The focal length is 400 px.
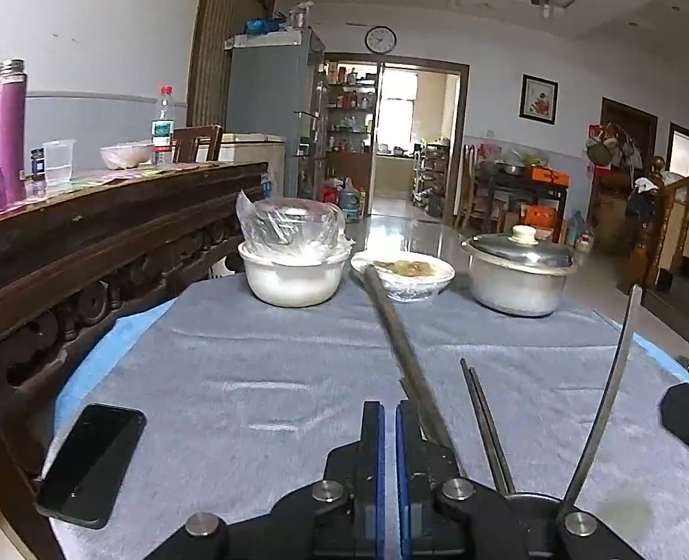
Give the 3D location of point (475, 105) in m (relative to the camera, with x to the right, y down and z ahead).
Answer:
(1.515, -2.138, 4.279)

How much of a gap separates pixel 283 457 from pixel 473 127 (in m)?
4.79

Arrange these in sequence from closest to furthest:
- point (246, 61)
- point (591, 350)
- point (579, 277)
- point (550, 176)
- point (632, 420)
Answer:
point (632, 420)
point (591, 350)
point (246, 61)
point (579, 277)
point (550, 176)

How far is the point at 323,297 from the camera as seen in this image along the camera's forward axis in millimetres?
635

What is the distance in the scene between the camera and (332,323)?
22.49 inches

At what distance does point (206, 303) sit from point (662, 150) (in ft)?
19.70

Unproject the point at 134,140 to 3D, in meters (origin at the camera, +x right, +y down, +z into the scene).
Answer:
(-1.146, -0.764, 1.844)

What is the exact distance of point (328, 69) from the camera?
4.41m

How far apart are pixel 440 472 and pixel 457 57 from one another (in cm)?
503.4

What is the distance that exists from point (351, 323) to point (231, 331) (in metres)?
0.17

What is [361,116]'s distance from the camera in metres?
4.54

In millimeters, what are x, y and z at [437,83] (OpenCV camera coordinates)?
(1092, -2476, 4447)

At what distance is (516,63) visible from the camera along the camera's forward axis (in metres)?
4.01

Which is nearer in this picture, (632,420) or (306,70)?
(632,420)

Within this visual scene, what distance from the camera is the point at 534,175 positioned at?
3.75 m

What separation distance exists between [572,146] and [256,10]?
13.034 ft

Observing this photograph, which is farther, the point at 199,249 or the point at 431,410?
the point at 199,249

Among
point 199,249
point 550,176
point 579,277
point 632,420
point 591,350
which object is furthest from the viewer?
point 550,176

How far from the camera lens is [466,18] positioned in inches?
153.45

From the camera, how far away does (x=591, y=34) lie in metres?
3.64

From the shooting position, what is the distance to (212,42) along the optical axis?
246.6 centimetres

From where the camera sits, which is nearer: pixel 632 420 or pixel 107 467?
pixel 107 467

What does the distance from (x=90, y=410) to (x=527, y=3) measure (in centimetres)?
475.5
